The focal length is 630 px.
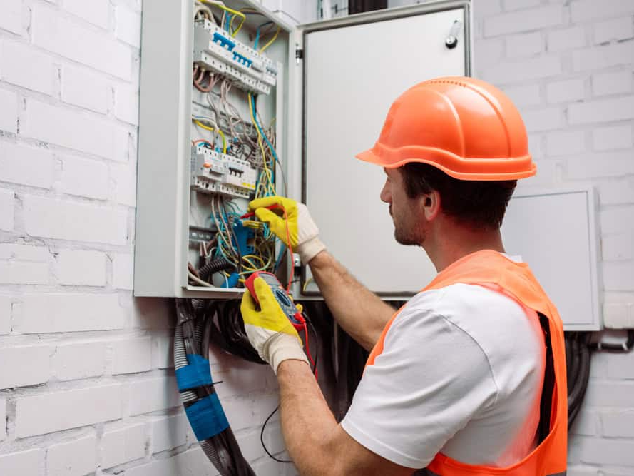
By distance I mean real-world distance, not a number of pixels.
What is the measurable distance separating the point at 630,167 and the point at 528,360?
4.53ft

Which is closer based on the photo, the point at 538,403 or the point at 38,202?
the point at 538,403

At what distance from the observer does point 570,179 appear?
2160 mm

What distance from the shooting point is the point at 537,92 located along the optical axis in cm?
223

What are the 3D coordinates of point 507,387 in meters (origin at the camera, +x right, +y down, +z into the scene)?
(0.29, 0.22, 0.95)

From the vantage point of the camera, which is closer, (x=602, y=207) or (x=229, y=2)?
(x=229, y=2)

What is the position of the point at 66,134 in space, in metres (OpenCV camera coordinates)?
(-0.50, -0.21, 1.27)

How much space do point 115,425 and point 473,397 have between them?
0.79 m

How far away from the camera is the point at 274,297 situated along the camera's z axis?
141 centimetres

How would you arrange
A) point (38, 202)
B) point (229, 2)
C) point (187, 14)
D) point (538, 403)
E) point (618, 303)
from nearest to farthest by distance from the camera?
point (538, 403) → point (38, 202) → point (187, 14) → point (229, 2) → point (618, 303)

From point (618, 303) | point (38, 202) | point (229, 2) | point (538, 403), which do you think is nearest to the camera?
point (538, 403)

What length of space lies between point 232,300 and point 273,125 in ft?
1.78

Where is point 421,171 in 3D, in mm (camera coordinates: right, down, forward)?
(198, -126, 1203)

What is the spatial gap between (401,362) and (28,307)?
698 millimetres

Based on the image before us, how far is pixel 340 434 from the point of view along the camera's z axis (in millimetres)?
1021

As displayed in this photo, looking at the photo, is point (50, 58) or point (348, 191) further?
point (348, 191)

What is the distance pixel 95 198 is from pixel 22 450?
1.66 feet

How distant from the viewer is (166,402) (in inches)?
58.7

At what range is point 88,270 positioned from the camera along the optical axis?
51.6 inches

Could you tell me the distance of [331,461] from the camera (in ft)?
3.37

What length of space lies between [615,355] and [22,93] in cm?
186

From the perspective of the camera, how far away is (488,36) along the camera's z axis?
231 centimetres

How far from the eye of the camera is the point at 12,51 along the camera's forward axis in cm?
117
